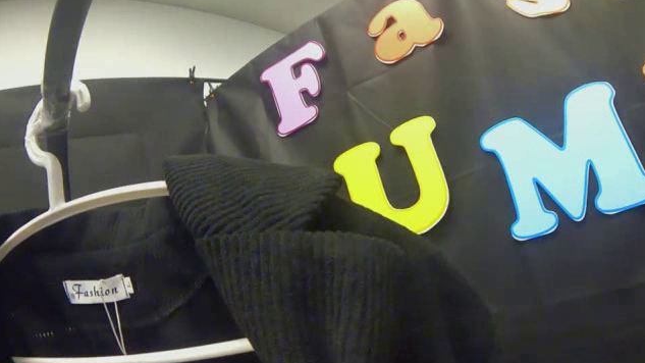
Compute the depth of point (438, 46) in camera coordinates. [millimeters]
769 millimeters

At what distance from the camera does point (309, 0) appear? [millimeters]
2257 millimeters

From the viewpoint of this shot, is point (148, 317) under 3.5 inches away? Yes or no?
no

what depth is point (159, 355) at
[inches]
5.2 inches

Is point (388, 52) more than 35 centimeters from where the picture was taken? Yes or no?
yes

